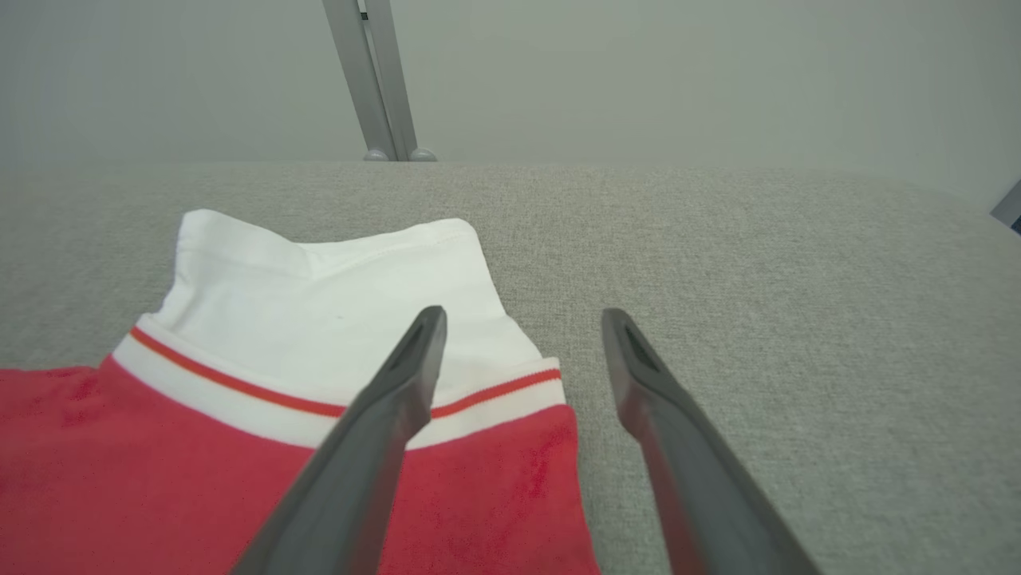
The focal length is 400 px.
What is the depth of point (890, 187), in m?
0.259
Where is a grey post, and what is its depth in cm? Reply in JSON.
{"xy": [368, 83], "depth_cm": 51.5}
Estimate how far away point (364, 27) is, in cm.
47.2
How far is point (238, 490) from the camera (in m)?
0.110
